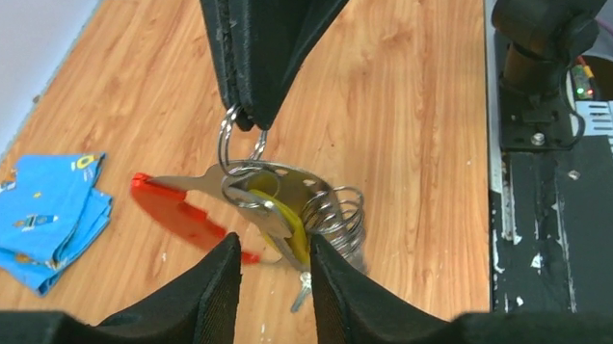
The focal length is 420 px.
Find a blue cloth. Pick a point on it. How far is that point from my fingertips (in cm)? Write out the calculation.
Where the fingertips would meet: pixel (272, 238), depth ≈ 14.9 cm
Blue cloth: pixel (40, 221), depth ≈ 54.8 cm
Ahead = object depth - fingertip depth = 54.8 - 14.9 = 39.9 cm
Right of the fingertips ≈ -30.9 cm
Down from the fingertips ≈ 2.8 cm
Total distance = √(ahead² + right² + down²) = √(39.9² + (-30.9)² + 2.8²) = 50.5 cm
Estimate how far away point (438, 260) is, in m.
0.418
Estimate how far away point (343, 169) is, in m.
0.500
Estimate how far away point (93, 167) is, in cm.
58.7
